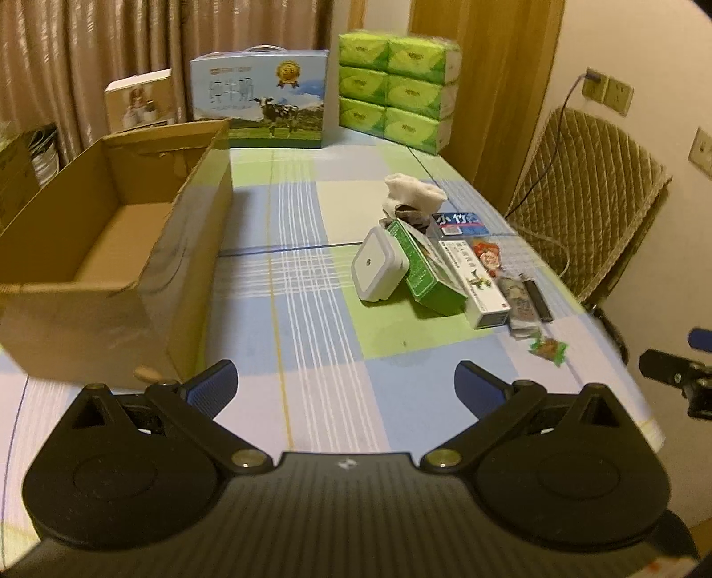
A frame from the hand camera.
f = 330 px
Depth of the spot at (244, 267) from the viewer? 38.1 centimeters
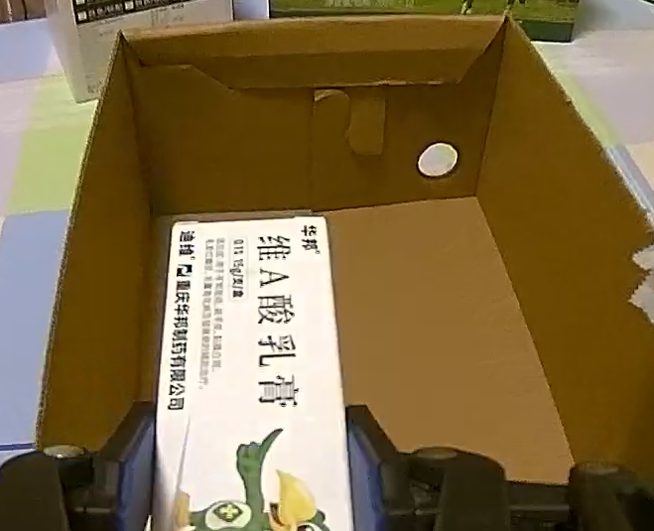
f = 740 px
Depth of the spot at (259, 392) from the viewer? 14.8 centimeters
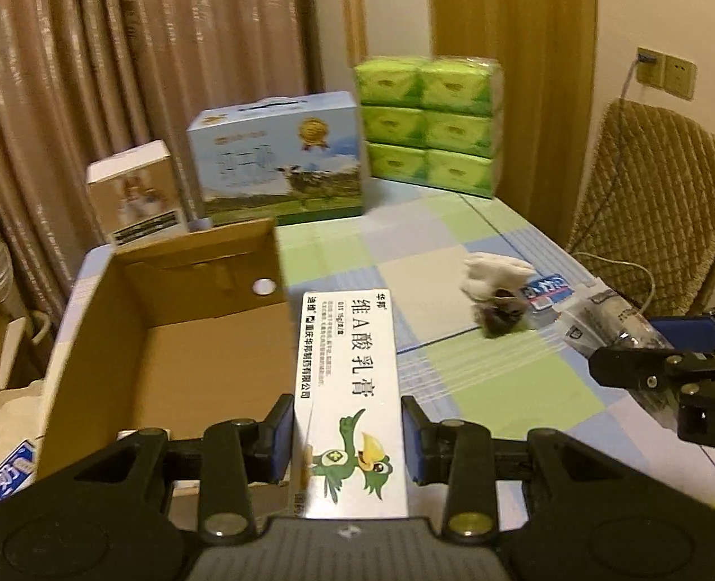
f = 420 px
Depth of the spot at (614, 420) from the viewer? 37.0 centimeters
